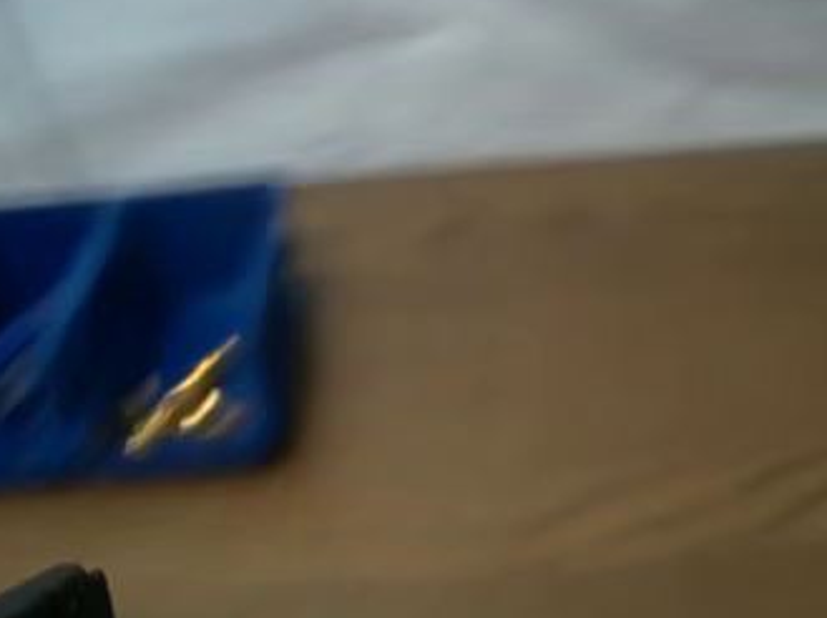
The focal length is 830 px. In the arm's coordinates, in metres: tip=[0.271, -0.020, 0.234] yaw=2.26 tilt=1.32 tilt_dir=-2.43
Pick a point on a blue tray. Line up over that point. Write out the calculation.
Blue tray: pixel (81, 297)
Spot straight below the gripper: below the image
Offset right in the image ≈ -0.220 m
Offset up in the image ≈ 0.245 m
Image right, in the arm's axes = (cos(yaw), sin(yaw)) = (cos(2.26), sin(2.26)) = (-0.636, 0.772)
Image up, in the arm's axes = (-sin(yaw), cos(yaw)) = (-0.772, -0.636)
Move = offset right * image right + offset up * image up = -0.220 * (-0.636, 0.772) + 0.245 * (-0.772, -0.636) = (-0.049, -0.326) m
Target = tip + move = (0.271, -0.020) + (-0.049, -0.326) = (0.222, -0.346) m
Length of the move = sqrt((-0.049)^2 + (-0.326)^2) = 0.330 m
Lined up before the move (within 0.02 m)? 0.330 >= 0.02, so no
